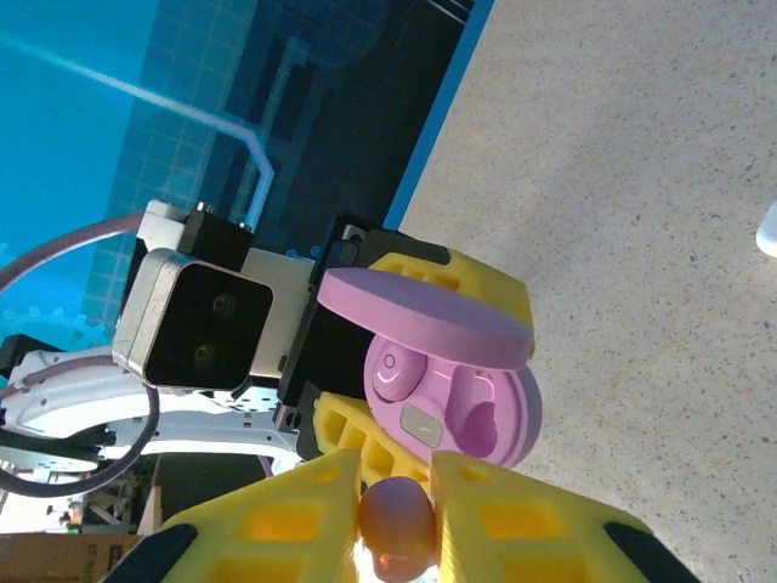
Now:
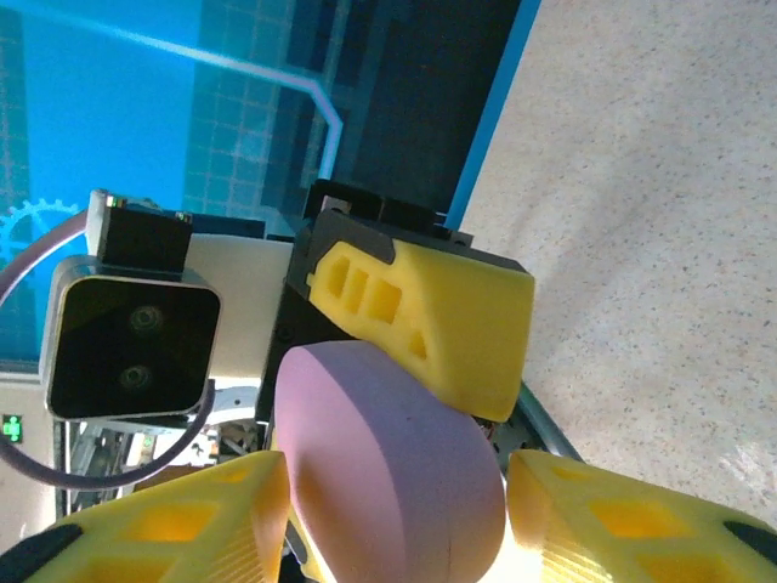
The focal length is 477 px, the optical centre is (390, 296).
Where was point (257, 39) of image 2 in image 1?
[199, 86]
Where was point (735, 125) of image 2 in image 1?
[605, 206]
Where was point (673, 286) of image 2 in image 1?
[562, 331]
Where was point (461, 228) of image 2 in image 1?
hidden
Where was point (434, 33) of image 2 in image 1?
[364, 104]
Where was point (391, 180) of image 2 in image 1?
[316, 229]
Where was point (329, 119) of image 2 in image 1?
[262, 167]
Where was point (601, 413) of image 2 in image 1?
hidden
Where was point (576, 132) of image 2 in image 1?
[484, 201]
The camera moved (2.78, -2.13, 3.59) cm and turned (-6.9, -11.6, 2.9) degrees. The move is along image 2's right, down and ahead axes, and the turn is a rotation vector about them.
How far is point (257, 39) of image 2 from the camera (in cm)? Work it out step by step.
In image 1: (199, 86)
Lens distortion: small
With the camera's turn undone = (199, 86) rotated by (6.9, 11.6, -2.9) degrees = (285, 37)
Disparity in x = 285 - 257 = 28 px
Pixels from centre = 285 - 390 = -105 px
Depth = (focal length × move right - pixels from centre × move ahead) / disparity = (477 × 2.78 - (-105) × 3.59) / 28 = (1326.06 - (-376.95)) / 28 = 1703.01 / 28 = 60.8 cm
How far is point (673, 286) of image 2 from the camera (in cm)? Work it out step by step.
In image 1: (562, 331)
Lens distortion: small
With the camera's turn undone = (562, 331) rotated by (6.9, 11.6, -2.9) degrees = (682, 262)
Disparity in y = 262 - 286 = -24 px
Pixels from centre = 262 - 296 = -34 px
Depth = (focal length × move down - pixels from centre × move ahead) / disparity = (477 × (-2.13) - (-34) × 3.59) / (-24) = (-1016.01 - (-122.06)) / (-24) = -893.95 / (-24) = 37.2 cm
